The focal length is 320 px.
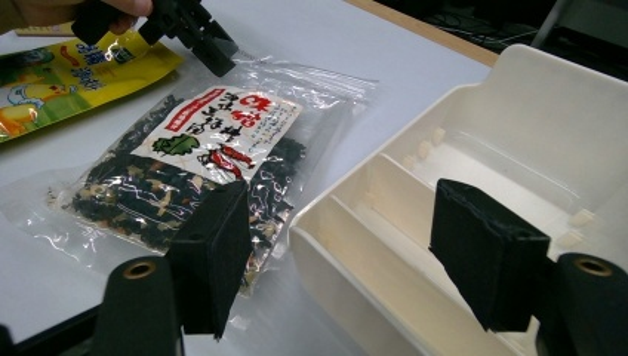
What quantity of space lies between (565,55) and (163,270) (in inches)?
85.59

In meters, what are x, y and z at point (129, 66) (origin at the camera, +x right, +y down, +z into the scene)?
(-0.201, -0.122, 0.349)

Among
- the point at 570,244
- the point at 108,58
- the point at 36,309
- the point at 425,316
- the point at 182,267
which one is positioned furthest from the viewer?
the point at 108,58

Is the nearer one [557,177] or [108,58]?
[557,177]

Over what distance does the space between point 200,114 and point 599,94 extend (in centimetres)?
30.4

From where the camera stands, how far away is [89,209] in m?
0.222

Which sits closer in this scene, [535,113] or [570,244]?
[570,244]

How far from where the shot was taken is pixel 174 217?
0.217 metres

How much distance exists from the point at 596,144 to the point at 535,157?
0.134ft

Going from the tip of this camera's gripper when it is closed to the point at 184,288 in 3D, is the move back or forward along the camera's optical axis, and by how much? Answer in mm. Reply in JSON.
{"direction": "back", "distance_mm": 44}

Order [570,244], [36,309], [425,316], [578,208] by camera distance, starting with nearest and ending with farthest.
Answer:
[425,316]
[36,309]
[570,244]
[578,208]

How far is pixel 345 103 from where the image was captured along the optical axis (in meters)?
0.338

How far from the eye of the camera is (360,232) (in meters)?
0.186

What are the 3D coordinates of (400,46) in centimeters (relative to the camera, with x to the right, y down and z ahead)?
(11.1, -16.8, 41.0)

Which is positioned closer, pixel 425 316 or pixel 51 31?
pixel 425 316

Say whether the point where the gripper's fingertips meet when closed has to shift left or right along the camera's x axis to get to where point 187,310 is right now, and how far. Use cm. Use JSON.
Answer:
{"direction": "left", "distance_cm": 3.6}

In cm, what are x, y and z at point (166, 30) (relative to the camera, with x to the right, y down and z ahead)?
(-13.0, -13.1, 28.4)

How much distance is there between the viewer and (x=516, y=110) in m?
0.265

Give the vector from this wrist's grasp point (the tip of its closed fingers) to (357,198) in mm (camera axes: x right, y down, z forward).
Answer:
(23, 8, 119)

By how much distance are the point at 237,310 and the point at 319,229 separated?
0.242 feet

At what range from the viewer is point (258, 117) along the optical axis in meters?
0.292

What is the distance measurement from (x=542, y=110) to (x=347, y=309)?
0.221m

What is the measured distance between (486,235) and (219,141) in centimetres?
22.4

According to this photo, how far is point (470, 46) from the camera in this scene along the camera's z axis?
0.454 meters

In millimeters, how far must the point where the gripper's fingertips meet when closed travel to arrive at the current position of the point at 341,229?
91

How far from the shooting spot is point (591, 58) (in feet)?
5.371

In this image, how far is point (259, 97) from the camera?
12.37 inches
